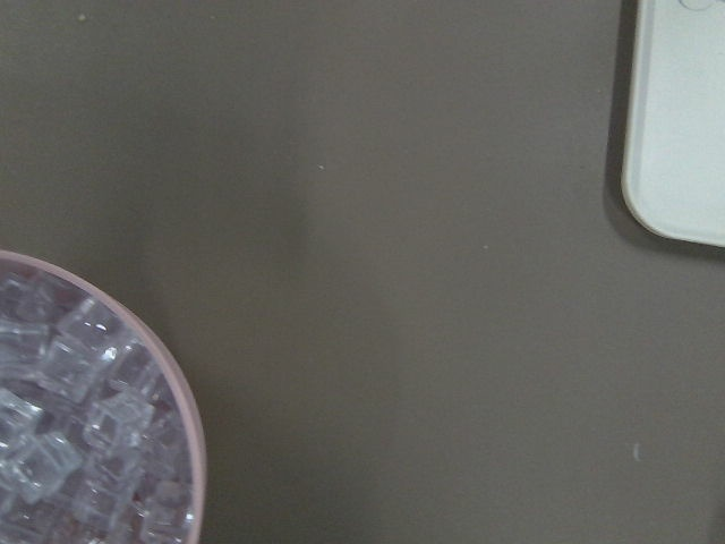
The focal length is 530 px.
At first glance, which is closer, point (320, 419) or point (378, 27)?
point (320, 419)

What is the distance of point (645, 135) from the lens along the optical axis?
0.33 m

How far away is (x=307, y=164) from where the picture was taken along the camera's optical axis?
33.4 centimetres

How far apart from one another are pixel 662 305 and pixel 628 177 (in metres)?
0.08

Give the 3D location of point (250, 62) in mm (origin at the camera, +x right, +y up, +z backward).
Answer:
(-72, 137, -339)

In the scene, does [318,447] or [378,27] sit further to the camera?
[378,27]

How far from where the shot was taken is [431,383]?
1.061ft

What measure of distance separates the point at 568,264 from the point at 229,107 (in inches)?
9.31

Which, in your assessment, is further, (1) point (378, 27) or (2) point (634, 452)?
(1) point (378, 27)

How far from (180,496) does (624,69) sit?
366 millimetres

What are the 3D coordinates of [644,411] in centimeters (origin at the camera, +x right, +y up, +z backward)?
(17.3, -8.4, -32.3)

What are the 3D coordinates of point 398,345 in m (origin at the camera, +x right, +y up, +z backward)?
(0.022, -0.043, -0.325)

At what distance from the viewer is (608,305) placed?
328mm

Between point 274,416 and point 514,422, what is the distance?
0.15 meters

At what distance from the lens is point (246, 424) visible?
32.0 cm

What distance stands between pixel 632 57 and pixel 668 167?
7.7 centimetres

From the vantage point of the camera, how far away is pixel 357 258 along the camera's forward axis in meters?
0.33

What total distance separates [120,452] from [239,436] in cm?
7.6

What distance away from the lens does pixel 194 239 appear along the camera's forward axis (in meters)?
0.33

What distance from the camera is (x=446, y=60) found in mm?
341

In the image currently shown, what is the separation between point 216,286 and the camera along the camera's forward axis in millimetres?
327
